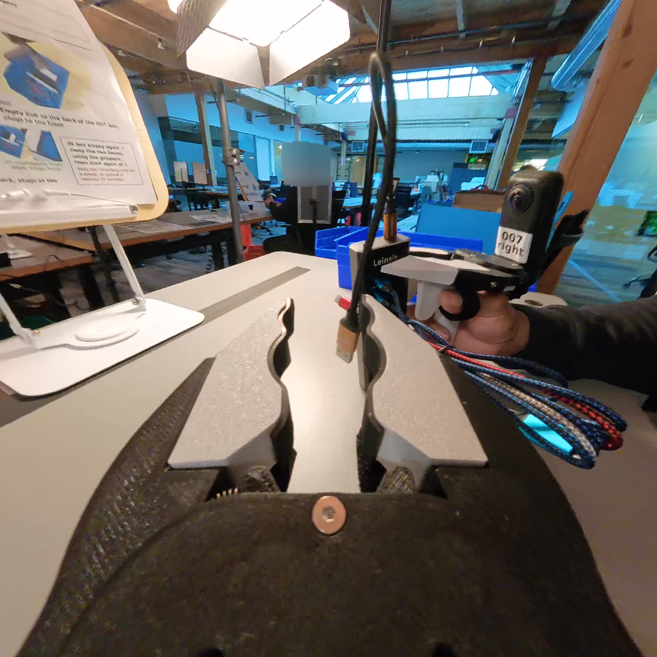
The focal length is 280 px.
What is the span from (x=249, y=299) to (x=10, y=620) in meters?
0.44

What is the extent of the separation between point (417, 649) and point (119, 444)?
288mm

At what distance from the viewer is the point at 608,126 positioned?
120.9cm

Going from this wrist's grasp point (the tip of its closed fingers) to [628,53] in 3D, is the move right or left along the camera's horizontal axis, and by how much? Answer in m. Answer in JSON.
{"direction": "right", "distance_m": 1.206}

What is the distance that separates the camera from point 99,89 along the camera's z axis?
0.37m

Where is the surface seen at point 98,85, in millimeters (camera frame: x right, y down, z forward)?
(-306, -324, 367)

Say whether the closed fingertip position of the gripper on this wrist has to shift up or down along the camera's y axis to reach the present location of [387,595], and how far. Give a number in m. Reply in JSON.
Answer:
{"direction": "down", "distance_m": 0.056}

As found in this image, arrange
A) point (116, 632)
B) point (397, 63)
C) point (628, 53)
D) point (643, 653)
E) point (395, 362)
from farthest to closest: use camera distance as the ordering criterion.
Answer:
point (397, 63), point (628, 53), point (643, 653), point (395, 362), point (116, 632)

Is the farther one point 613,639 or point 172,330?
point 172,330

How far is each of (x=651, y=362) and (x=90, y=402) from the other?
61.6 centimetres

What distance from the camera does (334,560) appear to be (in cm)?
4.5

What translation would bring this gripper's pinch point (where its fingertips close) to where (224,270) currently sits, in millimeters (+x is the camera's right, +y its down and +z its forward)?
(-258, -130, 535)

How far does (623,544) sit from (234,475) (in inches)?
11.15

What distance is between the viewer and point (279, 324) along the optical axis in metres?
0.11

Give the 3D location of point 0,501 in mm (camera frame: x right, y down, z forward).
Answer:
(-234, 123, 196)

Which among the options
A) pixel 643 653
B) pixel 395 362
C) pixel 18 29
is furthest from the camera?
pixel 18 29

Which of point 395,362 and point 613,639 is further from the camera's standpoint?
point 395,362

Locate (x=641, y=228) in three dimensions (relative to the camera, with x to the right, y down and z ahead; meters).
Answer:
(3.948, -1.259, 3.478)

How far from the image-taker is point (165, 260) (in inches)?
149.50

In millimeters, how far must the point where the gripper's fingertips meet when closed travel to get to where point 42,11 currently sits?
535

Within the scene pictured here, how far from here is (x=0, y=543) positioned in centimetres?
17.5

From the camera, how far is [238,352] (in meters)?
0.10

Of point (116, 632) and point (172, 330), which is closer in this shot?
point (116, 632)

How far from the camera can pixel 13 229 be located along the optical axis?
0.32 meters

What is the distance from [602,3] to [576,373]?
20.439ft

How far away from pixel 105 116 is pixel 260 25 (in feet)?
1.26

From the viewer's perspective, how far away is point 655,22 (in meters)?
1.05
